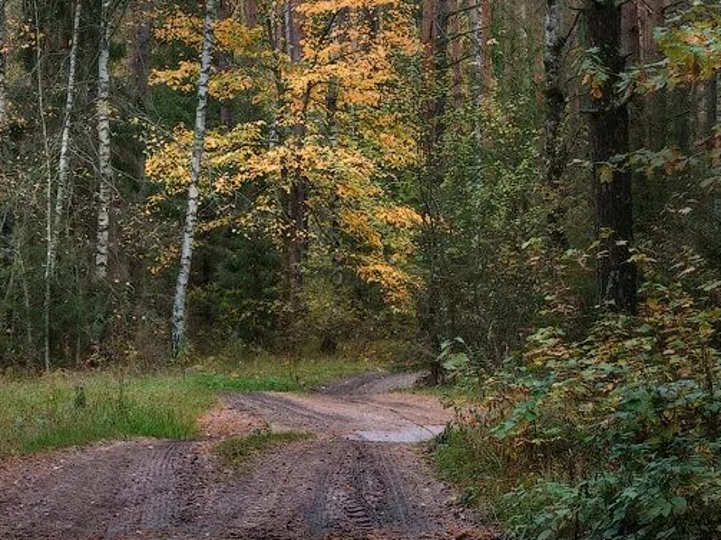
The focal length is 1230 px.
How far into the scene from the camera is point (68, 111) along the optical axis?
22.9m

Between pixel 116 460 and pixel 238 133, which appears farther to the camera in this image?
pixel 238 133

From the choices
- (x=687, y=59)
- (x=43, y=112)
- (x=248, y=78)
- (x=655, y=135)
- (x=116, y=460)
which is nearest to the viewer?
(x=687, y=59)

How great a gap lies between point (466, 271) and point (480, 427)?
25.5 feet

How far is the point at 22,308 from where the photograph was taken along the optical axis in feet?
72.2

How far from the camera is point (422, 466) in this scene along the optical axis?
12726 mm

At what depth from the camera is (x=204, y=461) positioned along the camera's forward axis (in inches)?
506

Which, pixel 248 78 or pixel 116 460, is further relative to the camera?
pixel 248 78

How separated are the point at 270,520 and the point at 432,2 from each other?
17.9 meters

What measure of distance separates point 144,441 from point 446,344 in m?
5.11

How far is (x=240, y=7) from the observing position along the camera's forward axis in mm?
30823

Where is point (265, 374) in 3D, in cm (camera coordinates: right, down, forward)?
(-192, 211, 2469)

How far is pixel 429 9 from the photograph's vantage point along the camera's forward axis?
86.5 feet

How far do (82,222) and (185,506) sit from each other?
15084 mm

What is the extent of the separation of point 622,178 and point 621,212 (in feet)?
0.94

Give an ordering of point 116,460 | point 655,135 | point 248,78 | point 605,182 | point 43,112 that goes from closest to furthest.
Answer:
1. point 605,182
2. point 116,460
3. point 655,135
4. point 43,112
5. point 248,78

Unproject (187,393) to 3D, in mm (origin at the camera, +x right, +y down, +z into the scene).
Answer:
(-2706, 1922, 18967)

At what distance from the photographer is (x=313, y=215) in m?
27.9

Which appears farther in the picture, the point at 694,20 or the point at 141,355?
the point at 141,355

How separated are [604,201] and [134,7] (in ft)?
65.4

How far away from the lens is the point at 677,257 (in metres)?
12.4

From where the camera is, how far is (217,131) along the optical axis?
27.9 meters

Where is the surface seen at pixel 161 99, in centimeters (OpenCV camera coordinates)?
(-504, -432, 3060)
